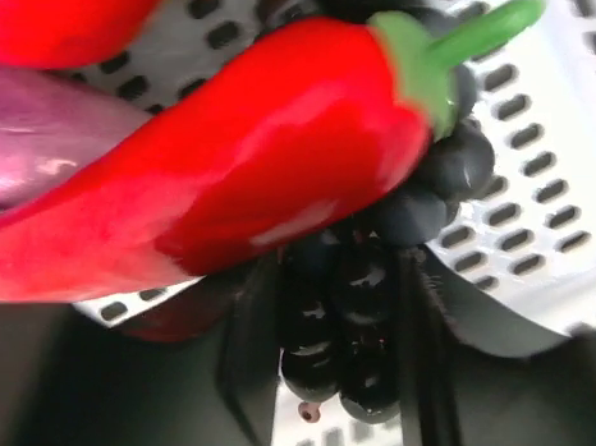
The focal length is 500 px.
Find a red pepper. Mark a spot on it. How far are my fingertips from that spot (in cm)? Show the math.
Where the fingertips would meet: at (339, 237), depth ≈ 14.9 cm
Red pepper: at (270, 164), depth ≈ 8.4 cm
Forward = object depth - fingertip depth = 8.4 - 14.9 = -6.5 cm
Right of the fingertips ≈ -1.0 cm
Down from the fingertips ≈ -2.0 cm
Straight-line distance = sqrt(forward^2 + right^2 + down^2) = sqrt((-6.5)^2 + (-1.0)^2 + (-2.0)^2) = 6.9 cm
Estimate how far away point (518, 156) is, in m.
0.149
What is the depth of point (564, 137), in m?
0.147
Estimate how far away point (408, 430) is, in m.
0.107
